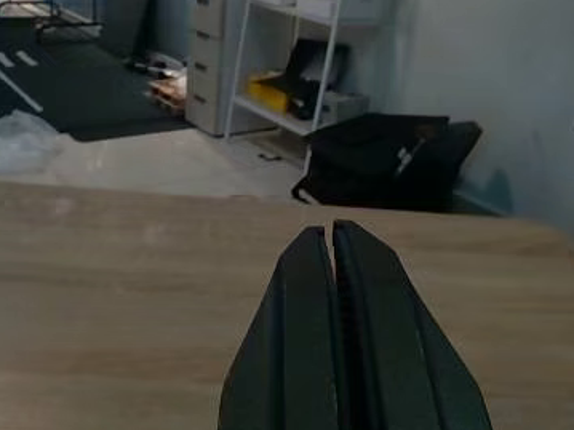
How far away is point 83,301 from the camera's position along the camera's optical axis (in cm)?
41.7

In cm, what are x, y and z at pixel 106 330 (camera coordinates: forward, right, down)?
(39.4, -10.7, 6.8)

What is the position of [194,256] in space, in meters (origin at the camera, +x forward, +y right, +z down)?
(0.484, -0.068, 0.030)

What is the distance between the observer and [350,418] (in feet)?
0.238

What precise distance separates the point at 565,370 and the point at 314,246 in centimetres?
37.1

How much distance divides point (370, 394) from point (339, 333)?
0.033ft

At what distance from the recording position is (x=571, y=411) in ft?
1.257

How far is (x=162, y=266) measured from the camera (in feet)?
1.531

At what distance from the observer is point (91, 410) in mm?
332

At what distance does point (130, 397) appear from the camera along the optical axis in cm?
34.4

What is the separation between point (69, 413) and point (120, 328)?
7.6 centimetres

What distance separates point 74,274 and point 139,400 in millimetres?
134

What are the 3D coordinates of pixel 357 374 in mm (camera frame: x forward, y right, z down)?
(75, 8, 18)

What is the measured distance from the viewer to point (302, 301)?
86 mm

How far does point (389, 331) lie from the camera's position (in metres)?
0.080

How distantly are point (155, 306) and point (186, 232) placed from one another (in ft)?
0.338

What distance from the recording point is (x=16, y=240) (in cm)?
47.4

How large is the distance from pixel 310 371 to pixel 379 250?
0.087 feet
